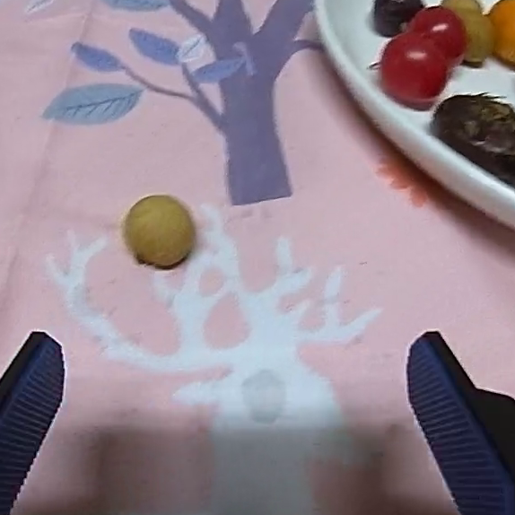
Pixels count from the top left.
If the wrist rolled 180 degrees so the camera is upside down, would the small tan round fruit at pixel (159, 231) show up to the right or left of the small round red tomato at pixel (413, 65)?
Options: left | right
right
Would a hand coming straight in from the left edge of the frame pass the small tan round fruit at pixel (159, 231)'s horizontal position before reaching the small round red tomato at pixel (413, 65)'s?
Options: yes | no
yes
